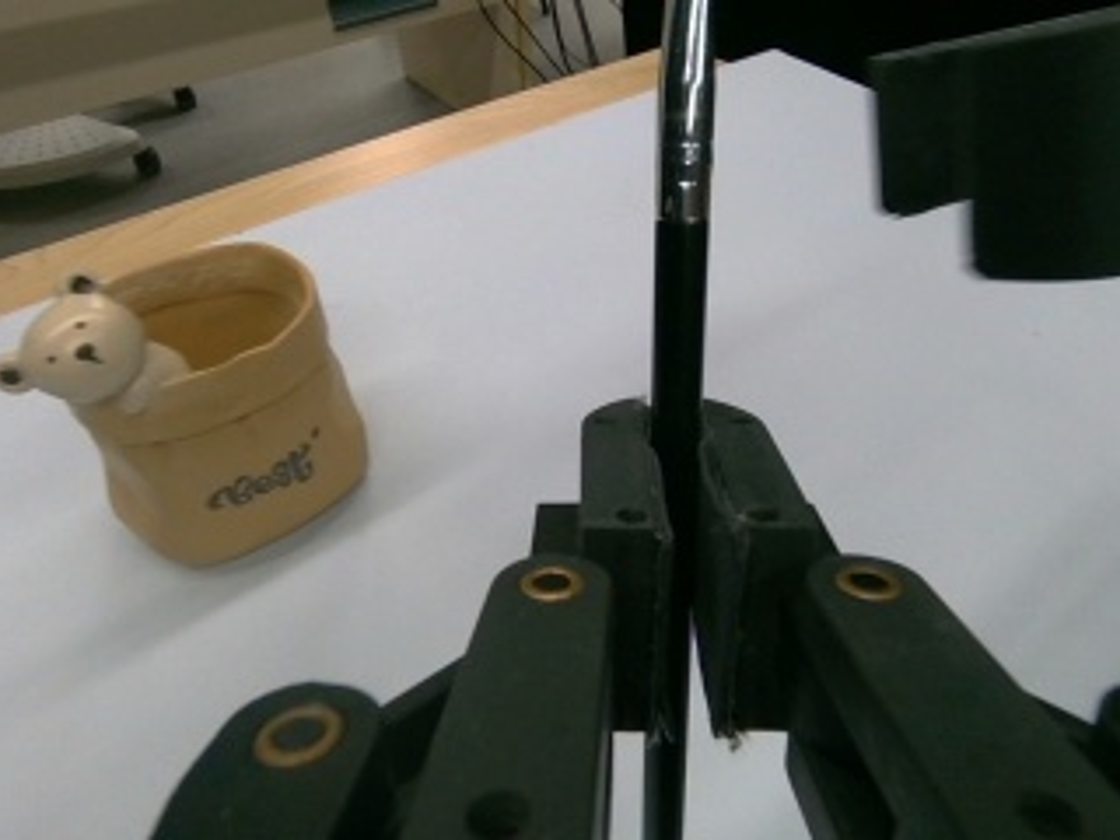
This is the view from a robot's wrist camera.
How broad is the tan cup @ 236,435?
A. 8.7 cm
B. 14.3 cm
Answer: A
